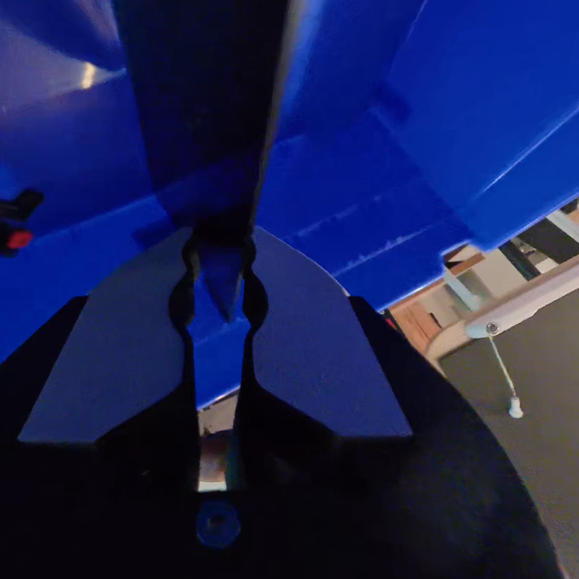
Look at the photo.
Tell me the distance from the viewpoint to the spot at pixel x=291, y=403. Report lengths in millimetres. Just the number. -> 72
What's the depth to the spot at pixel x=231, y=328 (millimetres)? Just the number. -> 173
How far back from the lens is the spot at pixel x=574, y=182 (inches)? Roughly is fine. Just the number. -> 7
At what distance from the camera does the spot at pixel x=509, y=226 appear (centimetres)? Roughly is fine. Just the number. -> 19
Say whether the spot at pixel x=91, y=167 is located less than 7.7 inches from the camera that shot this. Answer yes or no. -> yes
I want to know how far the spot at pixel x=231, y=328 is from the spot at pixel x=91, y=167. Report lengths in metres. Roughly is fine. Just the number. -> 0.09
